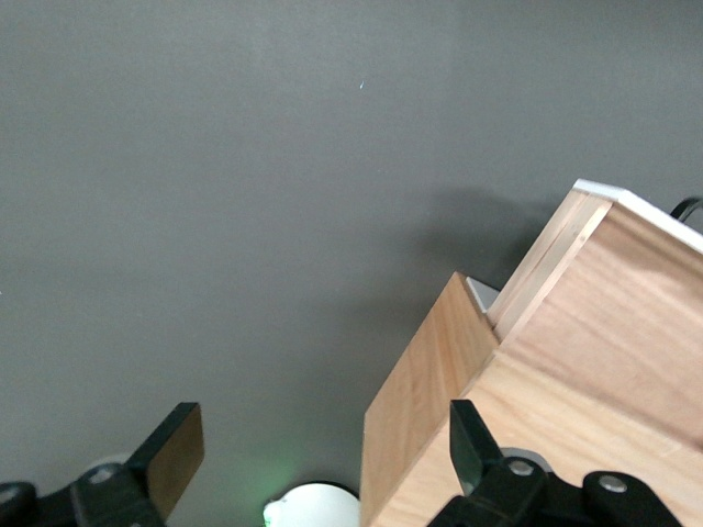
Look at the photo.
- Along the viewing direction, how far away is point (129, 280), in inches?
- That's 23.3 inches.
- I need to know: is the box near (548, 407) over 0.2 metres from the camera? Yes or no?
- yes
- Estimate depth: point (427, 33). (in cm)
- 46.4 centimetres, roughly.
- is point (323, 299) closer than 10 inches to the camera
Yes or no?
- no
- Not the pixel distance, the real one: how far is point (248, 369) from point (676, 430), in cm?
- That's roughly 53.4 centimetres.
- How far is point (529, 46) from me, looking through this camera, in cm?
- 46.1 centimetres, roughly.
